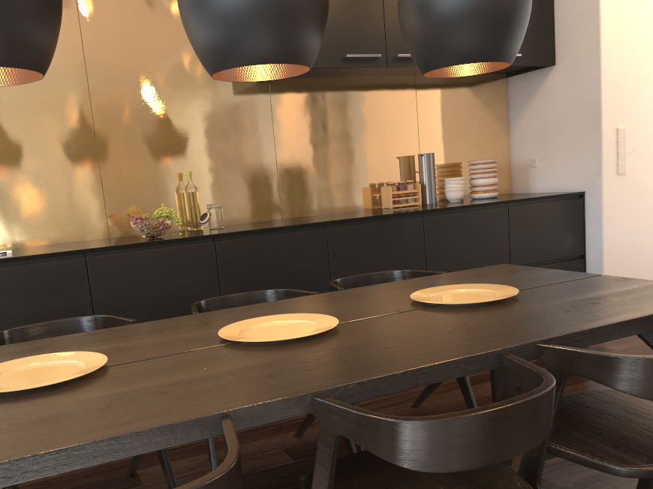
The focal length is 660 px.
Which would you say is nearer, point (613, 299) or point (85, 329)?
point (613, 299)

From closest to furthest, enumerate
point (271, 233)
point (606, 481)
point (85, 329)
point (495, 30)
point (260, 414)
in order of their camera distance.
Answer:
point (260, 414)
point (495, 30)
point (606, 481)
point (85, 329)
point (271, 233)

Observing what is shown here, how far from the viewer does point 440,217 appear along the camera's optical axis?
3956mm

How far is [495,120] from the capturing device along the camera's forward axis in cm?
496

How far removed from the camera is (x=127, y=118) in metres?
3.84

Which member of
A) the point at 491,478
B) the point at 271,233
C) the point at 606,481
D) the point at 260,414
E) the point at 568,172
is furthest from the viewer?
the point at 568,172

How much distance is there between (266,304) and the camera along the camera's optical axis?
2408mm

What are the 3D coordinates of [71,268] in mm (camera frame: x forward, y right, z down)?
(3078, -1188, 114)

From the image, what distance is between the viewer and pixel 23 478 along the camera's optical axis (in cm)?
112

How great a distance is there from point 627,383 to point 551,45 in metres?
3.58

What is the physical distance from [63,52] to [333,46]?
1.48 m

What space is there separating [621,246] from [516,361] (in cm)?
330

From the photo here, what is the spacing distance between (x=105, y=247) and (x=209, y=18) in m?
1.72

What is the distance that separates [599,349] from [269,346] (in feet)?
8.95

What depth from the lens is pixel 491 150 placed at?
4961mm

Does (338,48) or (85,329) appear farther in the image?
(338,48)

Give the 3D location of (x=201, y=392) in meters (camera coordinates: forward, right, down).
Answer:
(1.41, -0.27, 0.32)

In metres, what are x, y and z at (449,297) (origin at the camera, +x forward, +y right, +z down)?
(2.25, 0.42, 0.18)

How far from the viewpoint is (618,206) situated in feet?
14.3

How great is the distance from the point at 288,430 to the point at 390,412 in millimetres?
499

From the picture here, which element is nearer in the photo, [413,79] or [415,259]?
[415,259]

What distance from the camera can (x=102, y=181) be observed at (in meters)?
3.79

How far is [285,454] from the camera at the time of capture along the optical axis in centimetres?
270
